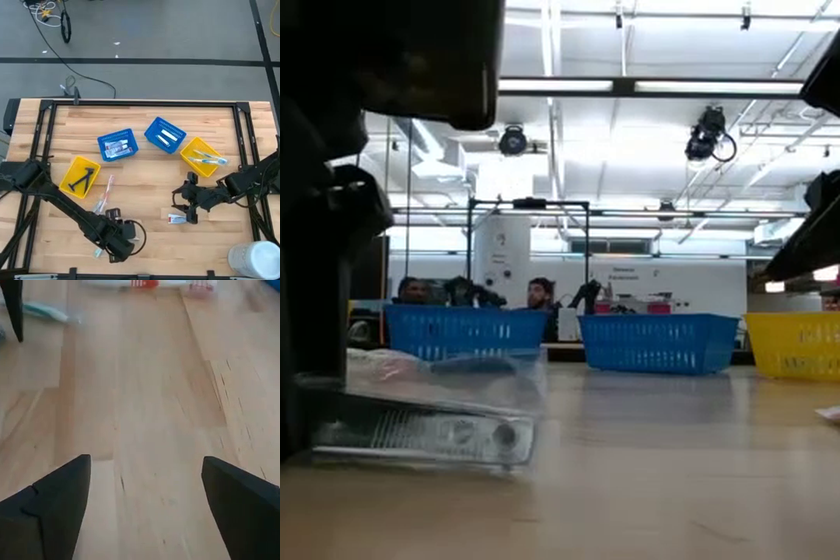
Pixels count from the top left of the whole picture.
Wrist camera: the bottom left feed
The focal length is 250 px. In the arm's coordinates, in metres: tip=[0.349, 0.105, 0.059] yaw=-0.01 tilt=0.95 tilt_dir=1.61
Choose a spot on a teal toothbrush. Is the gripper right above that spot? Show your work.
Teal toothbrush: at (45, 311)
Going straight down, the gripper lands at: (151, 509)
Gap right in the image ≈ -0.106 m
Gap up in the image ≈ 0.213 m
Image right, in the arm's axes = (cos(yaw), sin(yaw)) = (cos(-0.01), sin(-0.01)) = (1.000, -0.010)
Image up, in the arm's axes = (-sin(yaw), cos(yaw)) = (0.010, 1.000)
Move = gap right × image right + gap up × image up = -0.106 × (1.000, -0.010) + 0.213 × (0.010, 1.000) = (-0.104, 0.214) m
Target = tip + move = (0.349, 0.105) + (-0.104, 0.214) = (0.245, 0.319) m
Length of the move = √((-0.104)² + 0.214²) = 0.238 m
Lined up (within 0.02 m)? 0.238 ≥ 0.02, so no
